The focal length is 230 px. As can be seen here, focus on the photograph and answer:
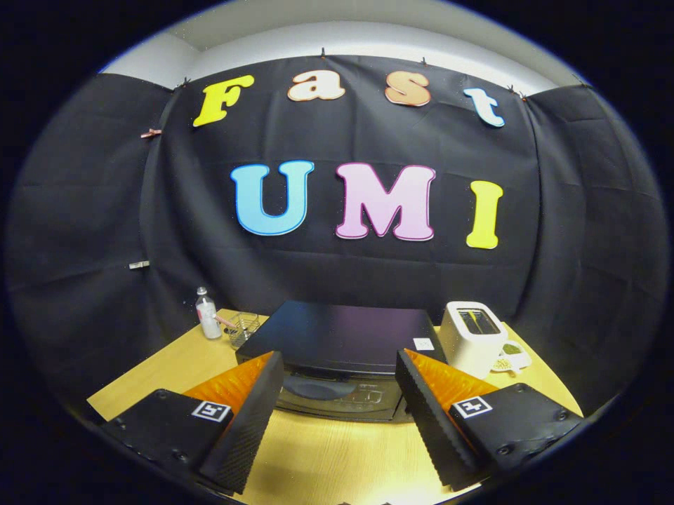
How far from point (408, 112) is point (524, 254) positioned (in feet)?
3.032

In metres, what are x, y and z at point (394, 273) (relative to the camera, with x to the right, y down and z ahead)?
(0.231, 0.093, 0.894)

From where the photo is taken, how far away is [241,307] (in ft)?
3.022

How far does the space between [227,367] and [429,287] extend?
80.8 centimetres

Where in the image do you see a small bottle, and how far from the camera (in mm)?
(207,313), 577 mm

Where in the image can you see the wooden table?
[314, 456]

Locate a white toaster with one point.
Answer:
(473, 335)

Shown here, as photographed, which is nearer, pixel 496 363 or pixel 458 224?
pixel 496 363

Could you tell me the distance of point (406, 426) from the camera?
282mm

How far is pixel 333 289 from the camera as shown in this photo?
91.4cm

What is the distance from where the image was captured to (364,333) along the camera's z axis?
36.8cm

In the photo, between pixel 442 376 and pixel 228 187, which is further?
pixel 228 187

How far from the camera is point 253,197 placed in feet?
2.838

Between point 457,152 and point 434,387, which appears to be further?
point 457,152

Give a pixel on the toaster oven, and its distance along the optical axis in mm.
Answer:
(336,351), 317 mm

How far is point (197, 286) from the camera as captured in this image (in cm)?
89.3

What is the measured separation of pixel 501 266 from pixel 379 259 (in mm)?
595

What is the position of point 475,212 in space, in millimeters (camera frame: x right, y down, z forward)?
(584, -198, 833)

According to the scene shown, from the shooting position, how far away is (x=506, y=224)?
831 millimetres

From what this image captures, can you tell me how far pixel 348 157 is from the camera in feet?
2.707

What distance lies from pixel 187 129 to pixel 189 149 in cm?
15.3
